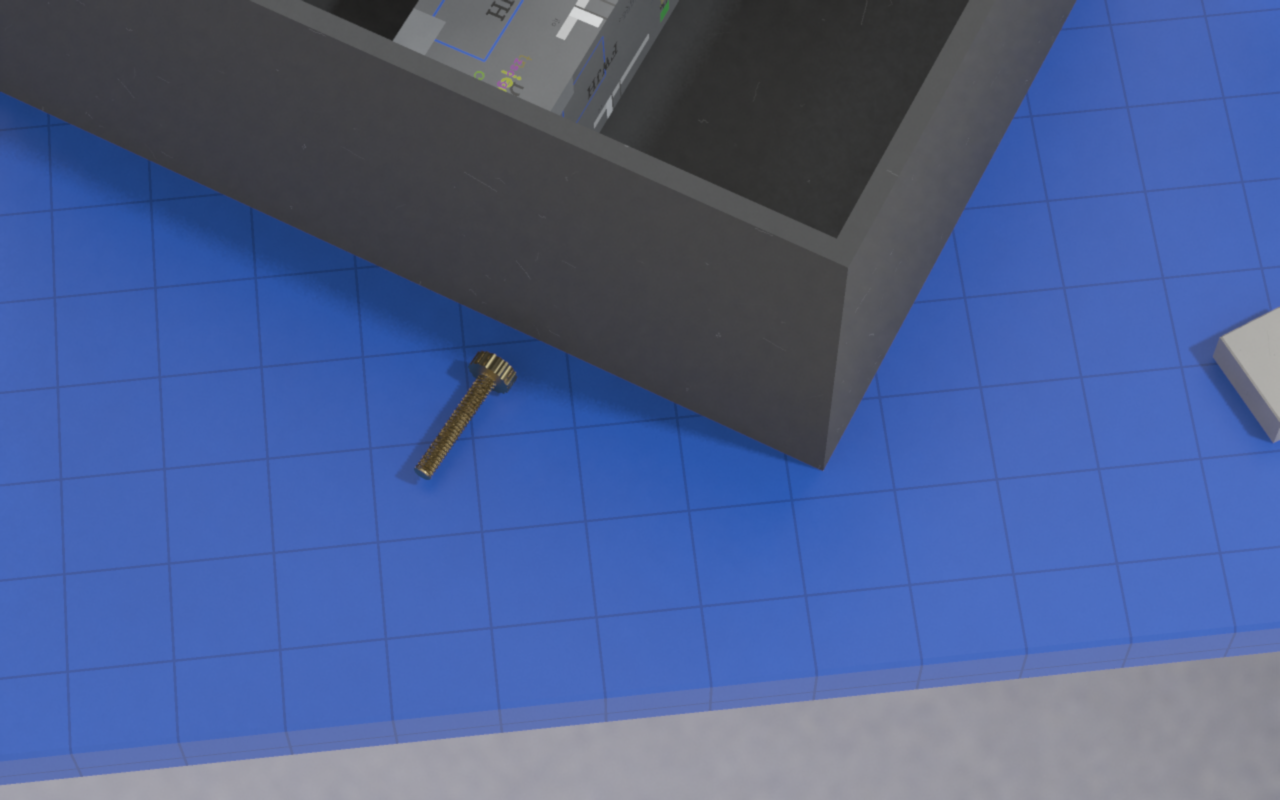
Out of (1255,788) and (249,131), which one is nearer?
(249,131)

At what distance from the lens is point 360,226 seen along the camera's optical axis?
1.280m

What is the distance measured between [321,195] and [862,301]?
23.7 cm

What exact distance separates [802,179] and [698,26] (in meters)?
0.086

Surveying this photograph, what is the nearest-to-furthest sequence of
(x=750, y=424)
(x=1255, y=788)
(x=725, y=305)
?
(x=725, y=305), (x=750, y=424), (x=1255, y=788)

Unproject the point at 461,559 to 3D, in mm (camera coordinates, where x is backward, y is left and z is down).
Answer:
(-1248, 70, 62)

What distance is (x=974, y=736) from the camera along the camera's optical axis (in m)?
2.158

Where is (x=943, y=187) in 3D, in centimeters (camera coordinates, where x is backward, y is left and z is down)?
(-123.7, -11.8, -8.3)

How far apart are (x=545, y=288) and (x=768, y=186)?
12.4 centimetres

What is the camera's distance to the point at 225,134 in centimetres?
126.8

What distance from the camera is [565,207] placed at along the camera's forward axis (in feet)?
3.864

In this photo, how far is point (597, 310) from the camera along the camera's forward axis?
1.239m

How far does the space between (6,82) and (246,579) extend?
0.809 feet

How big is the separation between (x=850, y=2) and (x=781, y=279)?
252mm

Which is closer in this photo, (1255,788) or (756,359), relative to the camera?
(756,359)

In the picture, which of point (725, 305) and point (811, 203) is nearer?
point (725, 305)

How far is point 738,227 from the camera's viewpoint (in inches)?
44.31

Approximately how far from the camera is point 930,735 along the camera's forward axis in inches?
84.97

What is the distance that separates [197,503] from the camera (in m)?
1.258

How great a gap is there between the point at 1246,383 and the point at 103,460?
456 mm

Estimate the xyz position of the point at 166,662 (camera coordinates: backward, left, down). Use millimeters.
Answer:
(-1229, 183, 101)

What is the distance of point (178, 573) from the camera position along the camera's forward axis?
1.245m

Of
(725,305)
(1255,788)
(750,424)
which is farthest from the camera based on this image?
(1255,788)
